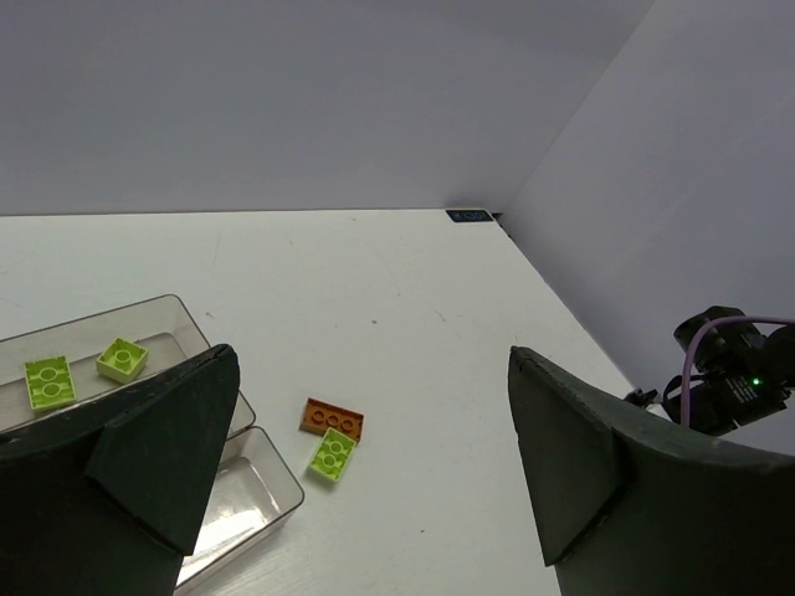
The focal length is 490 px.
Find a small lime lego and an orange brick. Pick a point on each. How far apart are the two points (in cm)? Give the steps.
Small lime lego: pixel (122, 360), depth: about 45.9 cm
Orange brick: pixel (321, 415), depth: about 51.1 cm
Offset in the image plane: about 19.3 cm
Depth offset = 51.1 - 45.9 = 5.2 cm
Distance = sqrt(offset in the image plane^2 + depth offset^2) = sqrt(19.3^2 + 5.2^2) = 20.0 cm
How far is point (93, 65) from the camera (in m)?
0.448
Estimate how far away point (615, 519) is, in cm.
7.8
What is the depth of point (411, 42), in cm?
58.9
